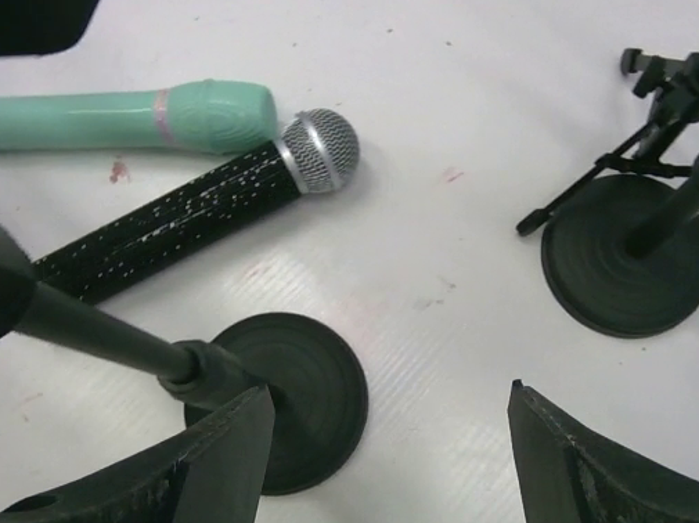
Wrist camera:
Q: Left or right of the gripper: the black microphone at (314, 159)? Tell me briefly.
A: Left, as far as I can tell.
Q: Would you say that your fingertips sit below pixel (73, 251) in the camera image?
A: Yes.
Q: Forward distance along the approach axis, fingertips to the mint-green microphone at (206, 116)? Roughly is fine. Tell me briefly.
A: Approximately 233 millimeters.
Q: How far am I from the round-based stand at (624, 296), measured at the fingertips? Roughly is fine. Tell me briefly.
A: Roughly 236 millimeters.
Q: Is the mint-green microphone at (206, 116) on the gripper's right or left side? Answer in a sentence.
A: That's left.
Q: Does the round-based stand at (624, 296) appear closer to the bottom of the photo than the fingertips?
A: No.
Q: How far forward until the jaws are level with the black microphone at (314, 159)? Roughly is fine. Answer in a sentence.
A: That'd be 205 millimeters.
